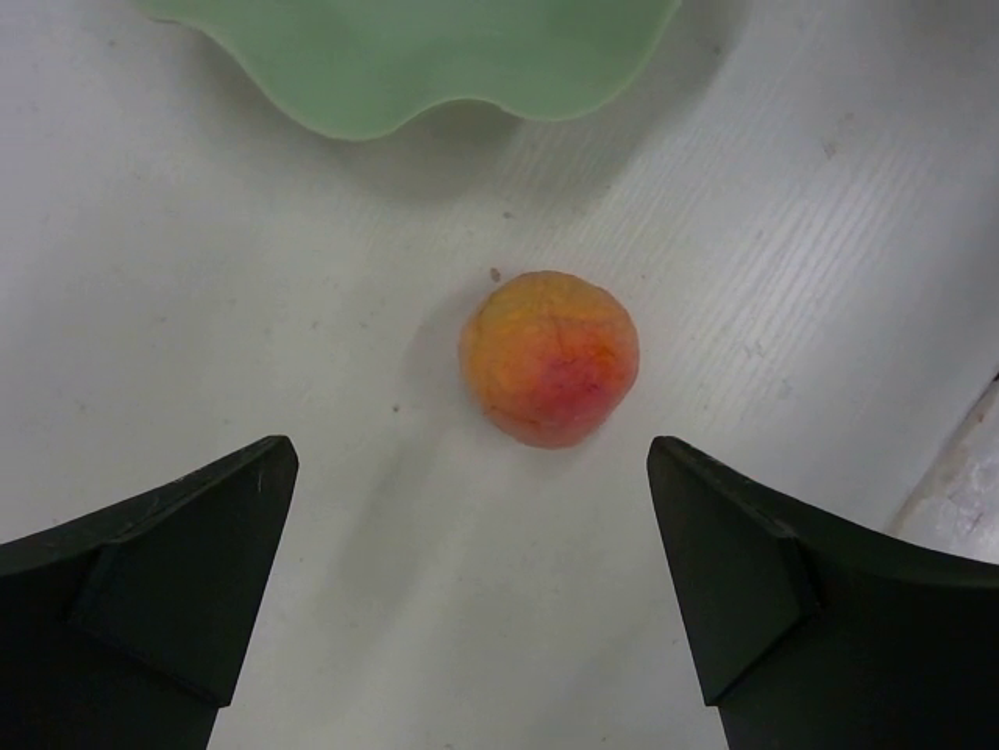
The real width of the orange-red peach at pixel <550, 358> is roughly 0.057 m.
The real-world distance between the orange-red peach at pixel <550, 358> and the pale green scalloped bowl at pixel <422, 61> is approximately 0.108 m.
From the look of it, the pale green scalloped bowl at pixel <422, 61> is 0.202 m from the camera.
